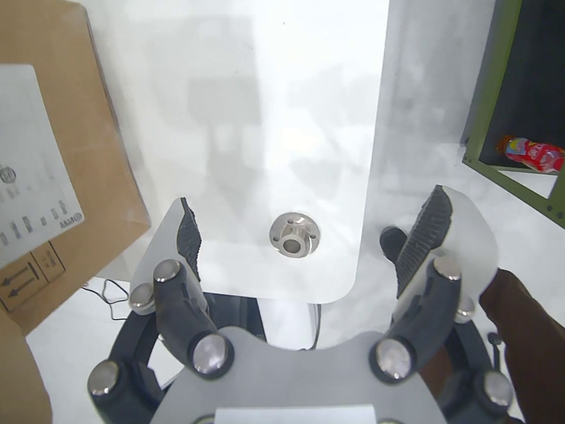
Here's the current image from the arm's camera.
[INFO] width across the round metal flanged bushing seen at (295, 233): 5 centimeters
[INFO] dist the cardboard box seen at (46, 33) to the round metal flanged bushing seen at (295, 233): 27 centimeters
